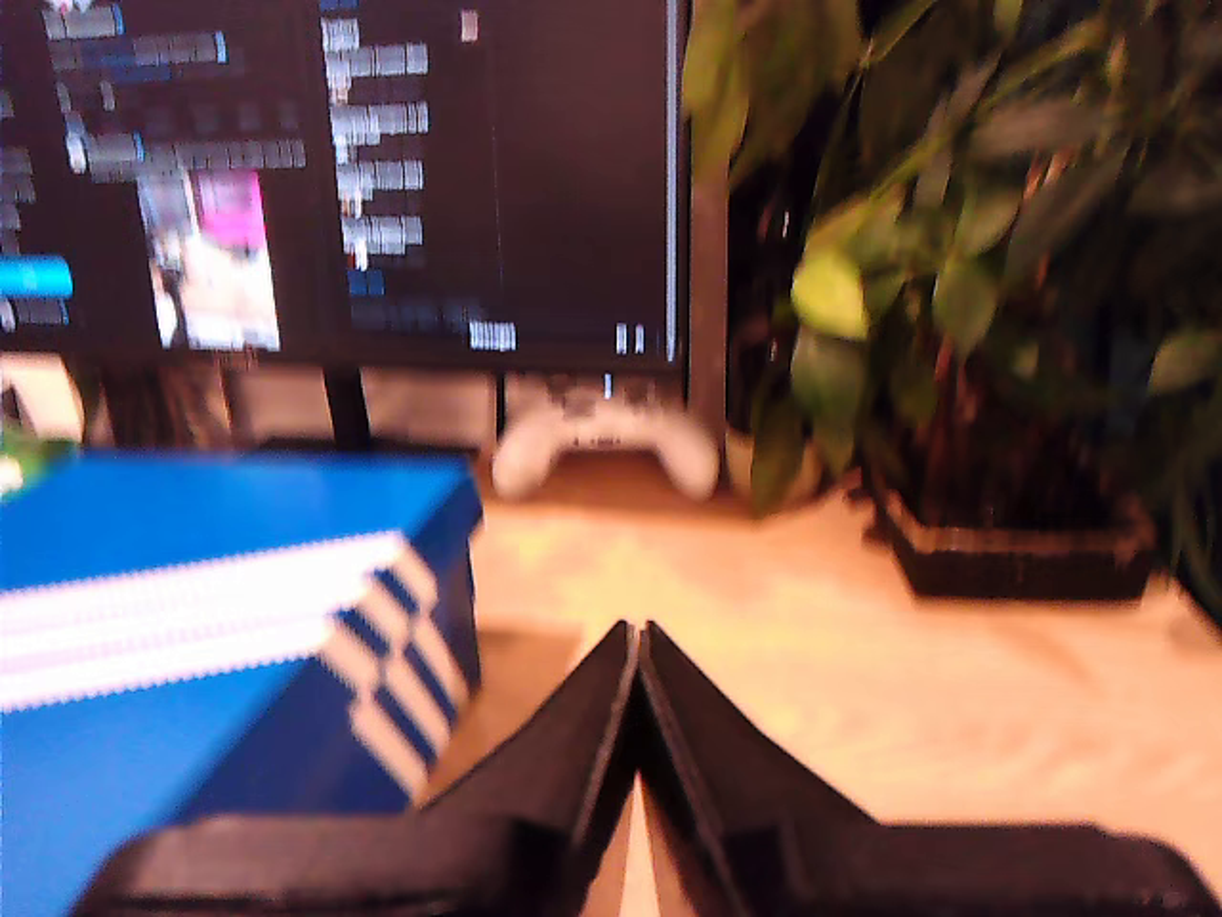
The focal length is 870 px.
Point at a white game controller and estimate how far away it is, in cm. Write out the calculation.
Location: (604, 421)
Opposite edges: (497, 447), (716, 447)
Size in the image = 716 − 497 = 219 px
Real size ≈ 15.1 cm
Depth = focal length × real size / size in the image = 870 × 15.1 / 219 = 60.0 cm
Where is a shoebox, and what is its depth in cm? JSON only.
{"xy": [193, 633], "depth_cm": 26.4}
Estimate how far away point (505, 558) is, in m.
0.523
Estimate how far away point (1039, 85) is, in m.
0.375
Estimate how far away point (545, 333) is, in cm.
48.1
